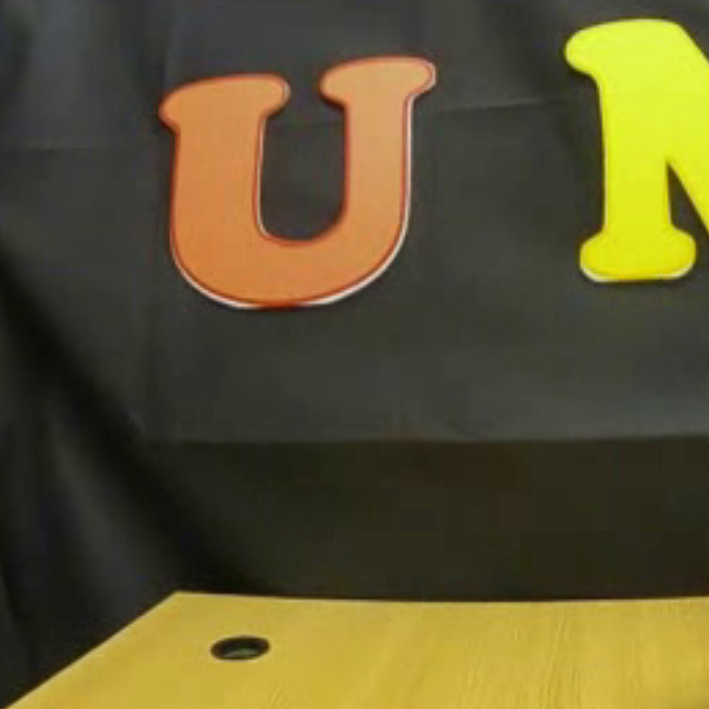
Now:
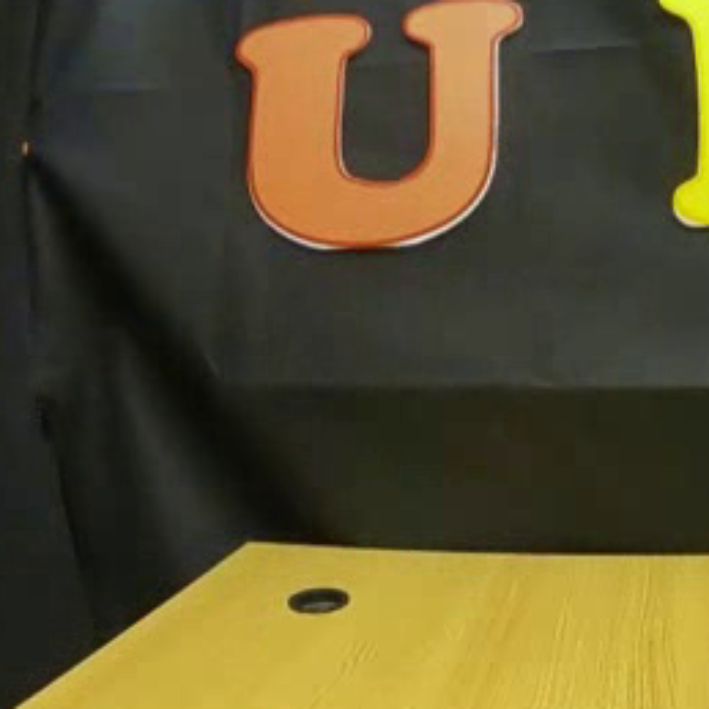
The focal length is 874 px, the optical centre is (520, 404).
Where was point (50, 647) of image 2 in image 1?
out of view
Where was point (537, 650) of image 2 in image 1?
[447, 693]
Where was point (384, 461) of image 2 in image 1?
[302, 511]
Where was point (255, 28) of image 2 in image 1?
[178, 87]
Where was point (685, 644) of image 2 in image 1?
[591, 686]
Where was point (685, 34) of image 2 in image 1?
[592, 90]
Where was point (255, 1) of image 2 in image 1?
[179, 59]
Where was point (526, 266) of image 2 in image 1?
[438, 322]
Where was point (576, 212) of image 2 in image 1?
[486, 268]
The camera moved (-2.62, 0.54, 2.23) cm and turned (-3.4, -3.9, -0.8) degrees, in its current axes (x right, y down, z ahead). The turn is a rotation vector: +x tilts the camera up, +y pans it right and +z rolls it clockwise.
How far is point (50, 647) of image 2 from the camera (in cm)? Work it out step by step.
In image 1: out of view, so can't triangulate
Depth ≈ 84.1 cm
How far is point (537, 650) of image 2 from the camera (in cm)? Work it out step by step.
In image 1: (447, 693)
Lens distortion: too large to triangulate
Depth ≈ 59.3 cm
